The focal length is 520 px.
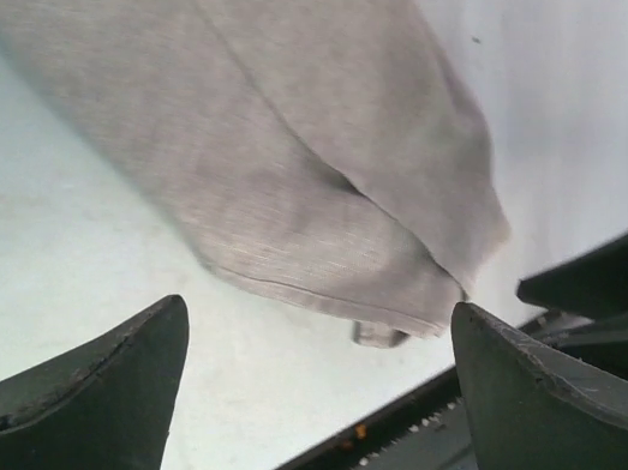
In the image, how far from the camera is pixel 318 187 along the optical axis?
0.995 feet

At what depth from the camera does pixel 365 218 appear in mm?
306

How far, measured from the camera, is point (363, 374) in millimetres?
339

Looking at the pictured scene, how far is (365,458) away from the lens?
342 millimetres

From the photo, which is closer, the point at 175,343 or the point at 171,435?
the point at 175,343

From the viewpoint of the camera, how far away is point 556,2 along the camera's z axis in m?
0.494

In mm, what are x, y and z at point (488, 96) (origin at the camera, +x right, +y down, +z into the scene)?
(142, -113, 422)

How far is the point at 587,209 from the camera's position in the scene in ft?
1.851

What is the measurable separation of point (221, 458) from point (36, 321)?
0.120m

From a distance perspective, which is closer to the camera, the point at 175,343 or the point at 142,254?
the point at 175,343

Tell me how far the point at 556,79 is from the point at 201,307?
42.2 cm

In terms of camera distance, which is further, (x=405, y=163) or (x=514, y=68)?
(x=514, y=68)

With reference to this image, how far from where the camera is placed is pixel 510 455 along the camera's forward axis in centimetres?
10.2

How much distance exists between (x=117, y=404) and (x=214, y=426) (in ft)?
0.590

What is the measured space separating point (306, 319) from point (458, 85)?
217mm

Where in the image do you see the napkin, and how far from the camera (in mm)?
[293,144], 293 mm

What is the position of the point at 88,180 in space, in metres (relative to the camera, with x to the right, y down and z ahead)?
(-0.096, -0.023, 0.221)

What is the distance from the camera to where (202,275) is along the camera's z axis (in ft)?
0.850
